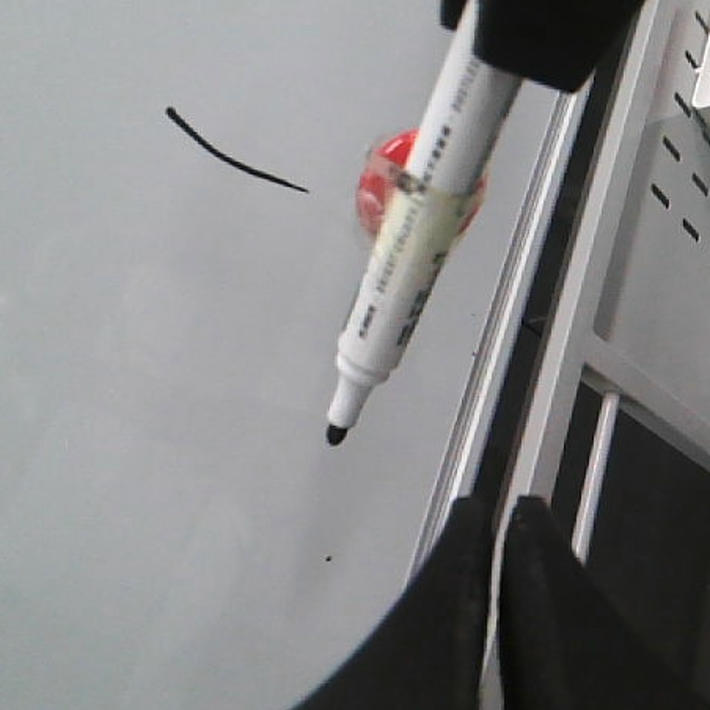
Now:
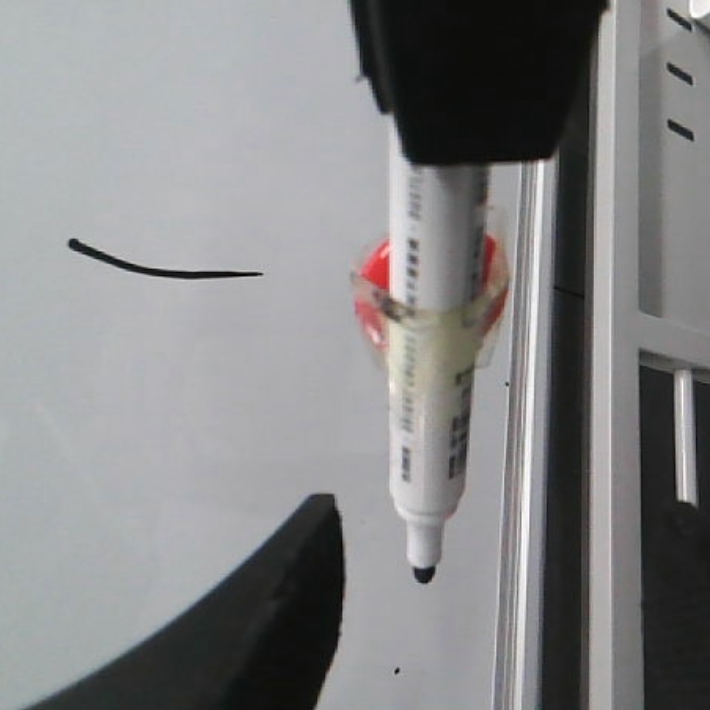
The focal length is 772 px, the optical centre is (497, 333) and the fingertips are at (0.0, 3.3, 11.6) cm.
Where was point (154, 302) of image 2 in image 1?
[214, 187]
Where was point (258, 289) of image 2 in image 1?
[301, 204]
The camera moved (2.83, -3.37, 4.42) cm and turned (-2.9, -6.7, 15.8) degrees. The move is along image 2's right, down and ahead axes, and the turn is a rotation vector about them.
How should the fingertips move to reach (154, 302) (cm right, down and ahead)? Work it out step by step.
Match in image 1: (214, 187)
Lens distortion: small
With the camera's turn undone = (214, 187) rotated by (2.9, 6.7, -15.8) degrees = (277, 221)
Parallax in x = 277 − 154 = 123 px
Pixels from centre = 277 − 497 = -220 px
Depth = (focal length × move right − pixels from centre × move ahead) / parallax = (772 × 2.83 − (-220) × 4.42) / 123 = (2184.76 − (-972.4)) / 123 = 3157.16 / 123 = 25.7 cm
Right of the camera ≈ -11.2 cm
Down from the camera ≈ -1.0 cm
From the fingertips = (right, down, depth) − fingertips = (-11.2, -1.0, 25.7) − (0.0, 3.3, 11.6) = (-11.2, -4.3, 14.1) cm
Would closing now pinch that exact spot? no
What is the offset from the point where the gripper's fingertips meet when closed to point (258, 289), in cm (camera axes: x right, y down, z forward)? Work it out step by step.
Match in image 1: (301, 204)
Lens distortion: small
With the camera's turn undone = (301, 204) rotated by (2.9, 6.7, -15.8) degrees = (360, 213)
Parallax in x = 360 − 258 = 102 px
Pixels from centre = 360 − 497 = -137 px
Depth = (focal length × move right − pixels from centre × move ahead) / parallax = (772 × 2.83 − (-137) × 4.42) / 102 = (2184.76 − (-605.54)) / 102 = 2790.3 / 102 = 27.4 cm
Right of the camera = (x − centre x) × depth / focal length = (258 − 497) × 27.4 / 772 = -8.5 cm
Down from the camera = (y − centre y) × depth / focal length = (289 − 333) × 27.4 / 772 = -1.6 cm
From the fingertips = (right, down, depth) − fingertips = (-8.5, -1.6, 27.4) − (0.0, 3.3, 11.6) = (-8.5, -4.9, 15.8) cm
Would closing now pinch that exact spot? no
